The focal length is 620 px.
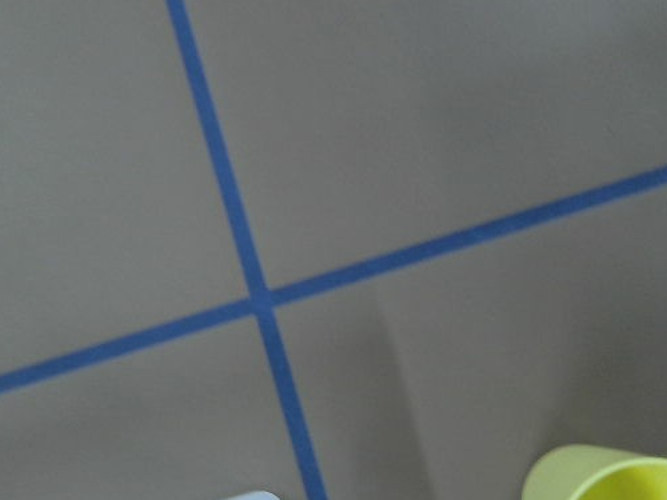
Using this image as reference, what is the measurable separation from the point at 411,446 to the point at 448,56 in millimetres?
208

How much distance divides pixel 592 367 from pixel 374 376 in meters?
0.11

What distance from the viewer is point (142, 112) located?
34.3 cm

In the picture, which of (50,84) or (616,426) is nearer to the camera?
(616,426)

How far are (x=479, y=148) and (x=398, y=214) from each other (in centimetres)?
5.6

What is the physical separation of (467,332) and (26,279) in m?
0.24

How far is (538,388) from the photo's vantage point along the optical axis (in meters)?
0.32

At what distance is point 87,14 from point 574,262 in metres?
0.30

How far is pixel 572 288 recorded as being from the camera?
0.32m

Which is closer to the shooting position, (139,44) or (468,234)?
(468,234)

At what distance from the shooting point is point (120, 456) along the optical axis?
1.054ft

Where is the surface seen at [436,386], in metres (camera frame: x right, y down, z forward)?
(0.053, 0.070, 0.319)

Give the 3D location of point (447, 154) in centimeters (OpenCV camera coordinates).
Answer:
(6.1, -5.2, 33.3)

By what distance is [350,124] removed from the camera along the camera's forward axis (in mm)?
337

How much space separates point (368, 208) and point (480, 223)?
6.0 centimetres

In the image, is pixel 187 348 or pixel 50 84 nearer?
pixel 187 348

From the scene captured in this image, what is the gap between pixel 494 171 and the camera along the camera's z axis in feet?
1.08

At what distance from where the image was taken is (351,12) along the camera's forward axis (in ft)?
1.13

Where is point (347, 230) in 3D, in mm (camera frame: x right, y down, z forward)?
(7, -11, 330)

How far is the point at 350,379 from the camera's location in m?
0.32

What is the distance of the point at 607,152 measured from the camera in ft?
1.08
